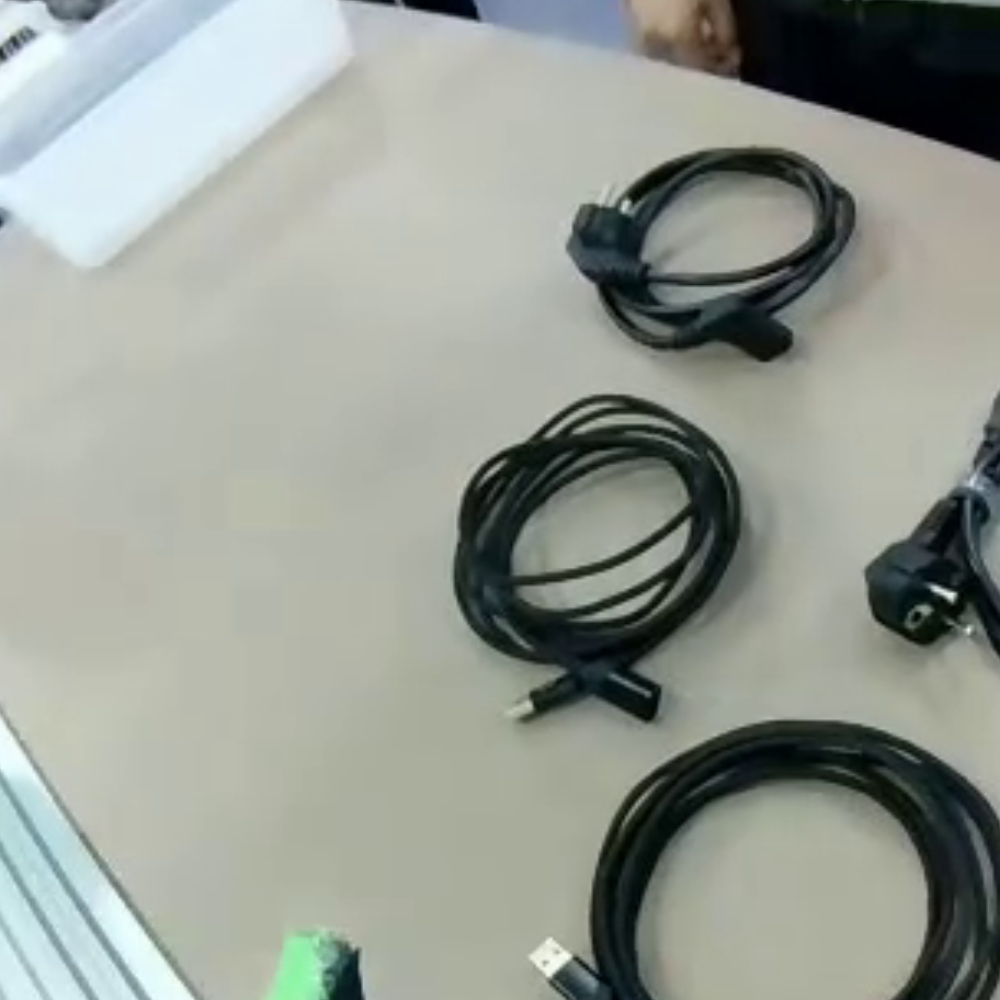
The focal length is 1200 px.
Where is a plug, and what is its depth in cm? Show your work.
Location: (919, 583)
Edge pixels: (866, 567), (957, 613)
Size in the image = sqrt((957 - 866)^2 + (613 - 567)^2) = 102 px
Actual size ≈ 4.1 cm
Depth = focal length * actual size / size in the image = 1200 * 4.1 / 102 = 48.2 cm
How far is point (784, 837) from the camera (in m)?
0.459
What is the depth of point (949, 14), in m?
0.726
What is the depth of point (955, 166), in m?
0.625
